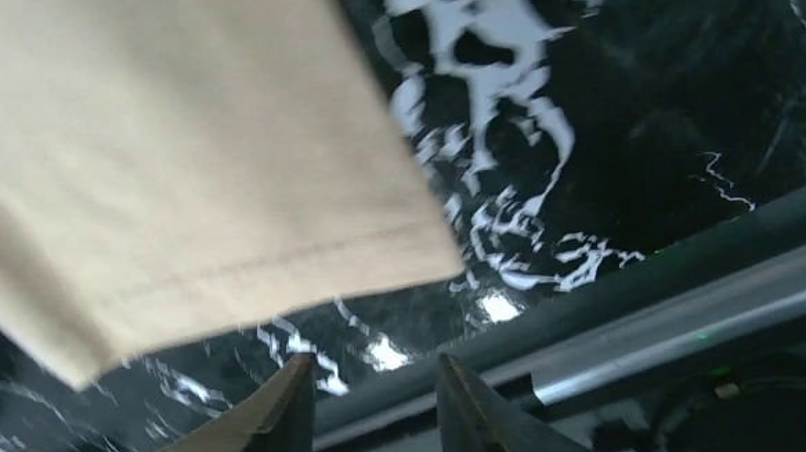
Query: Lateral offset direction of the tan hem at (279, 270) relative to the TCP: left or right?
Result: left
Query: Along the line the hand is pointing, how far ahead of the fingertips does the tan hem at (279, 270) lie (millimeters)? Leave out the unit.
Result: 53
